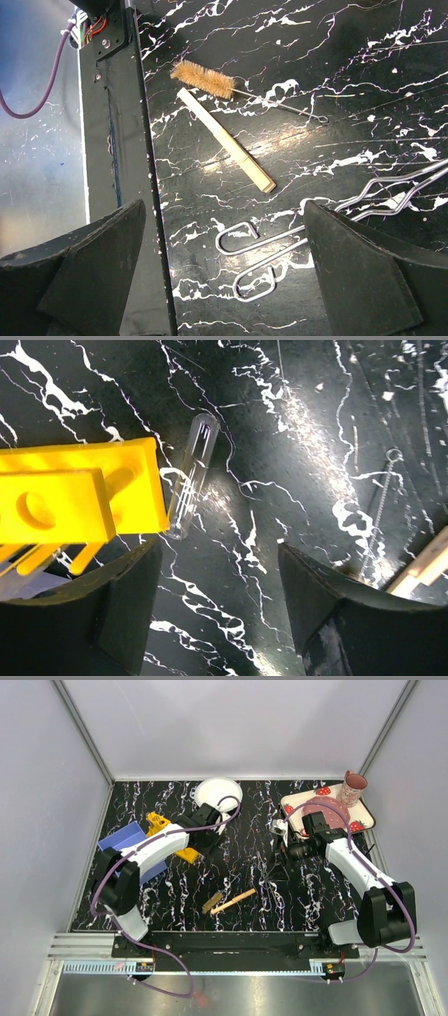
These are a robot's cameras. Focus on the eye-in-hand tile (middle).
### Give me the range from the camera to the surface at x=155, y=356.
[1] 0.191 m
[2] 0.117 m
[1] 0.191 m

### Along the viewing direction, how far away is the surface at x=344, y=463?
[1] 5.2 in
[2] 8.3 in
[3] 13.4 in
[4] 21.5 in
[2] 8.3 in

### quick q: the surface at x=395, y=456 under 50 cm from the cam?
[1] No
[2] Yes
[2] Yes

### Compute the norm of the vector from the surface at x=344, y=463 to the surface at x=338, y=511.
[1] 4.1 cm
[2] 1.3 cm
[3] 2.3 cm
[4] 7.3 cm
[1] 4.1 cm

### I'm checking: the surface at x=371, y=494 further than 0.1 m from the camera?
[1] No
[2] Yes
[2] Yes

